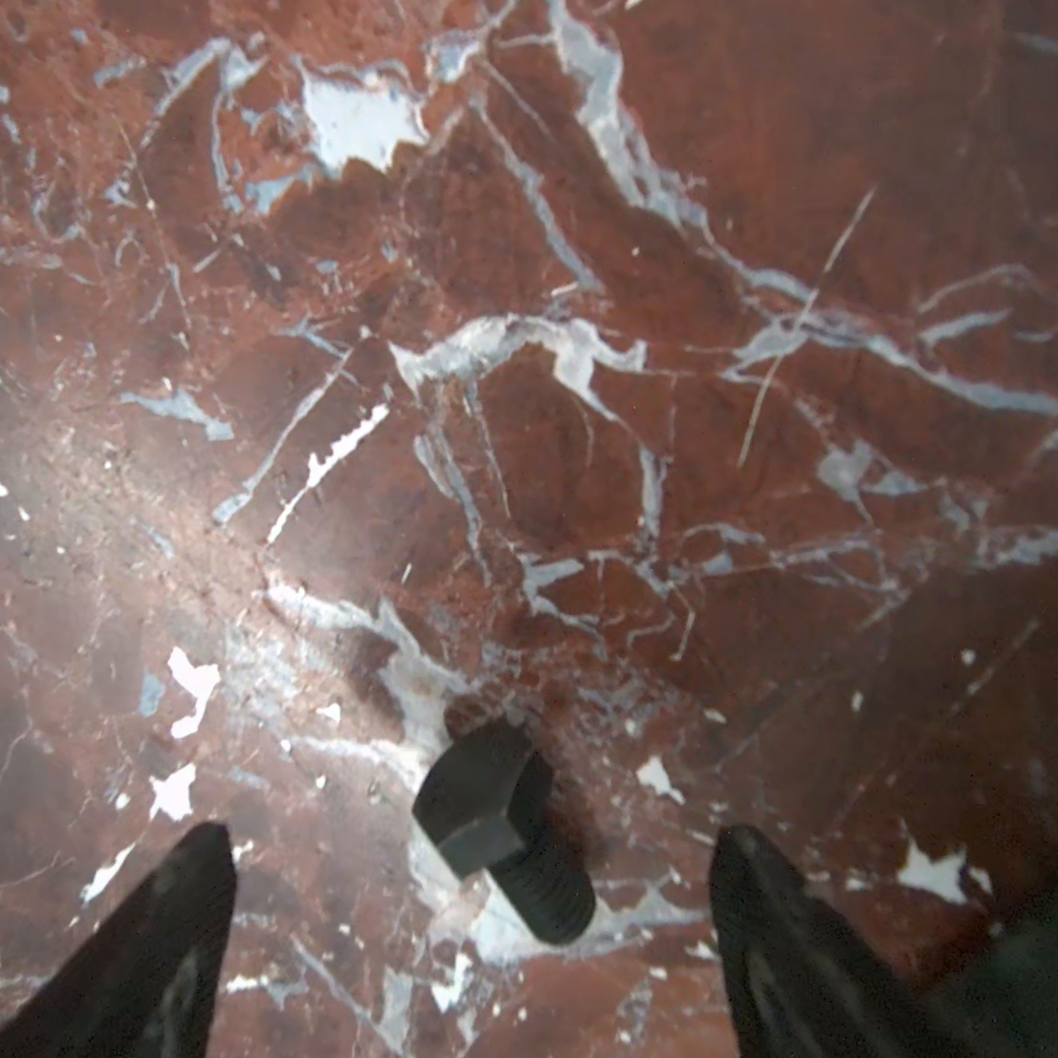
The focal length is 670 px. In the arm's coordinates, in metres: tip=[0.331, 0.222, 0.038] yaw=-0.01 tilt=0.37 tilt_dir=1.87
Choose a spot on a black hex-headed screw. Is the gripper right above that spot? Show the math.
Black hex-headed screw: pixel (478, 808)
Spot straight below the gripper: (477, 819)
Error right in the image ≈ 0.000 m
Error up in the image ≈ 0.001 m
Image right, in the arm's axes = (cos(yaw), sin(yaw)) = (cos(-0.01), sin(-0.01)) = (1.000, -0.010)
Image up, in the arm's axes = (-sin(yaw), cos(yaw)) = (0.010, 1.000)
Move = error right × image right + error up × image up = 0.000 × (1.000, -0.010) + 0.001 × (0.010, 1.000) = (0.000, 0.001) m
Goal = tip + move = (0.331, 0.222) + (0.000, 0.001) = (0.331, 0.223) m
Length of the move = √(0.000² + 0.001²) = 0.001 m
Lined up (within 0.02 m)? 0.001 < 0.02, so yes
